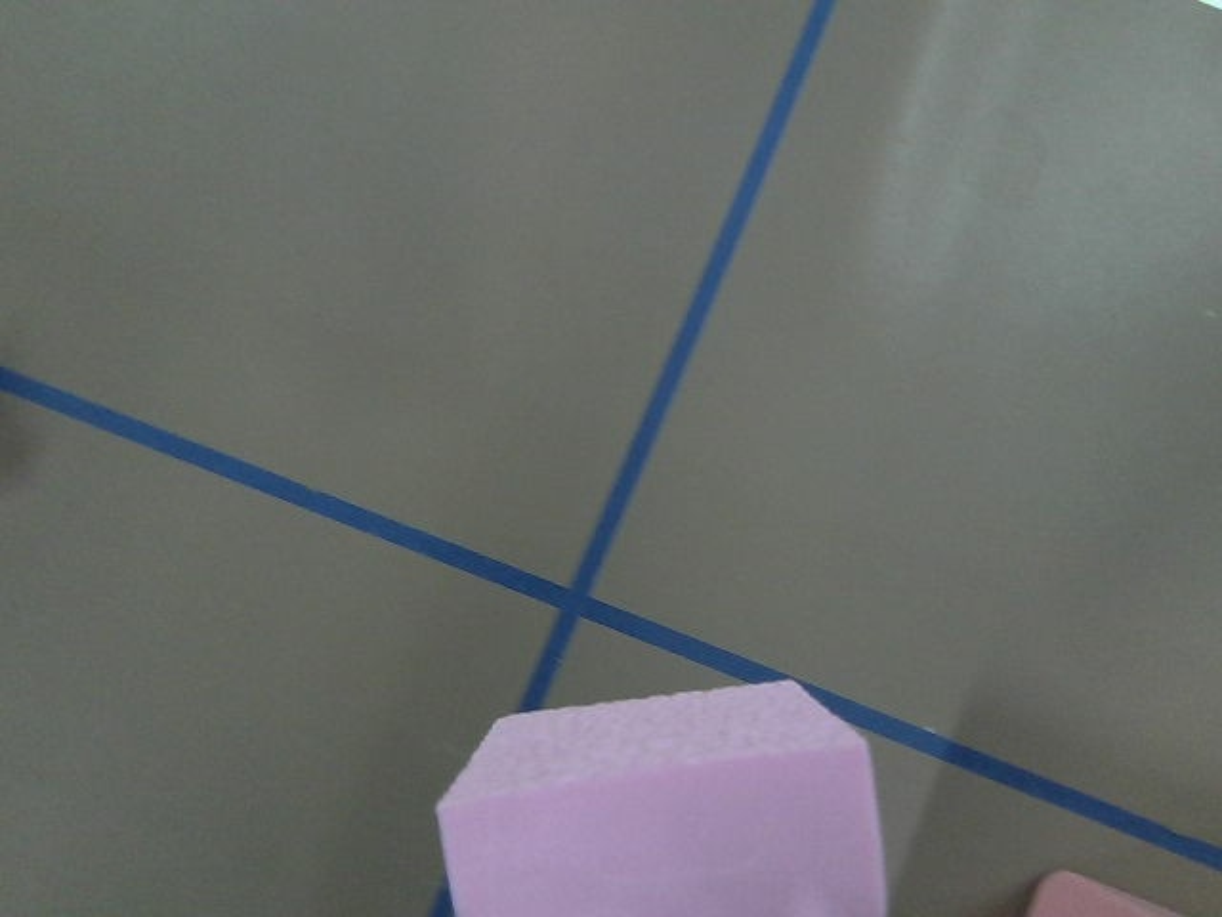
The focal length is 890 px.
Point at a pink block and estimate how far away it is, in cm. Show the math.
Position in the image: (711, 803)
Edge pixels: (442, 799), (875, 799)
Apparent size = 875 - 442 = 433 px
Real size ≈ 5.5 cm
Depth = focal length · real size / apparent size = 890 · 5.5 / 433 = 11.3 cm
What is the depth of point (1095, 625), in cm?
42.3
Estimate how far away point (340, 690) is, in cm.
40.4
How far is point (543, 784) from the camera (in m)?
0.113
